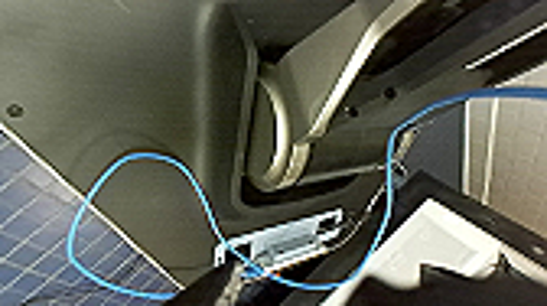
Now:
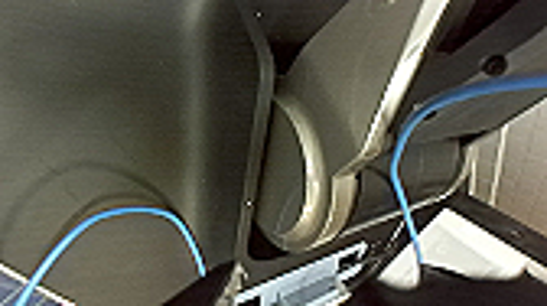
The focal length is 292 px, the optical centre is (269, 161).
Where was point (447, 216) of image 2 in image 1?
[431, 206]
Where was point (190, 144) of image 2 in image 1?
[198, 112]
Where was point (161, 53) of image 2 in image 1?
[180, 46]
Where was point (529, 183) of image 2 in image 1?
[517, 182]
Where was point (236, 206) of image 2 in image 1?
[230, 159]
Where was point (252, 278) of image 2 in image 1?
[244, 227]
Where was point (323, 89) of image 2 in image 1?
[289, 71]
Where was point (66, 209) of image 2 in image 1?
[112, 152]
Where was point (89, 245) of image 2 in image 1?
[126, 181]
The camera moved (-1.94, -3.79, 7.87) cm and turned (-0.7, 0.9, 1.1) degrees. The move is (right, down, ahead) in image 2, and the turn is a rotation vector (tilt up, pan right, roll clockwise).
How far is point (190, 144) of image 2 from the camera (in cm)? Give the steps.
In image 1: (198, 112)
Lens distortion: small
Corrected for the turn = (198, 112) rotated by (0.7, -0.9, -1.1) degrees = (192, 110)
Disparity in y = 110 - 144 = -34 px
Pixels from centre = 110 - 161 = -51 px
Depth = (focal length * move down - pixels from centre * move ahead) / disparity = (292 * (-3.79) - (-51) * 7.87) / (-34) = (-1106.68 - (-401.37)) / (-34) = -705.31 / (-34) = 20.7 cm
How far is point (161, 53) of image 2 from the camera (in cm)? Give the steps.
In image 1: (180, 46)
Lens distortion: small
Corrected for the turn = (180, 46) rotated by (0.7, -0.9, -1.1) degrees = (172, 43)
Disparity in x = 172 - 161 = 11 px
Pixels from centre = 172 - 269 = -97 px
Depth = (focal length * move right - pixels from centre * move ahead) / disparity = (292 * (-1.94) - (-97) * 7.87) / 11 = (-566.48 - (-763.39)) / 11 = 196.91 / 11 = 17.9 cm
